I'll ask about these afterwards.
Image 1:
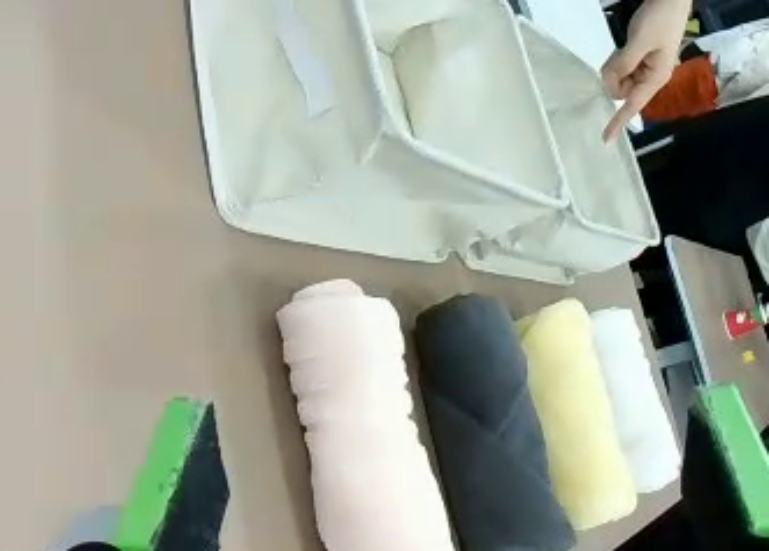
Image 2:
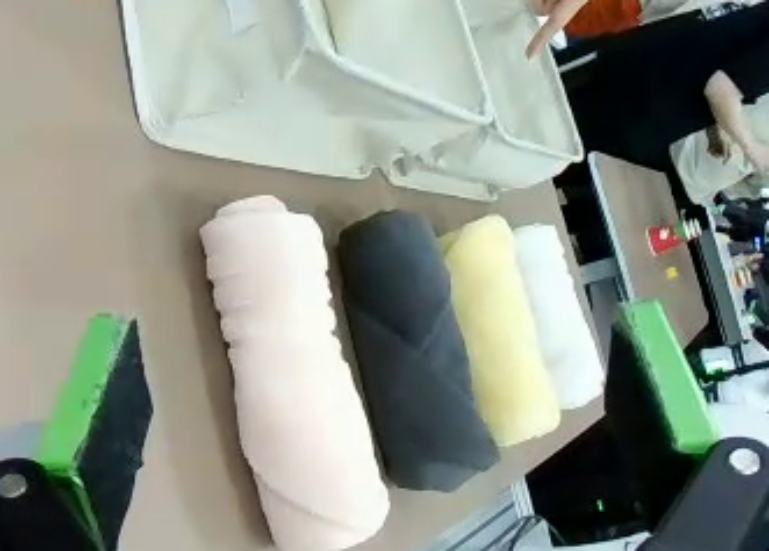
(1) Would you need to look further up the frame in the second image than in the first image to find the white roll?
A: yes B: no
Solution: A
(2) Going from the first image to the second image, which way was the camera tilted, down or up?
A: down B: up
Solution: A
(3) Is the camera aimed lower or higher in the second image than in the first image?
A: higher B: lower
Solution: B
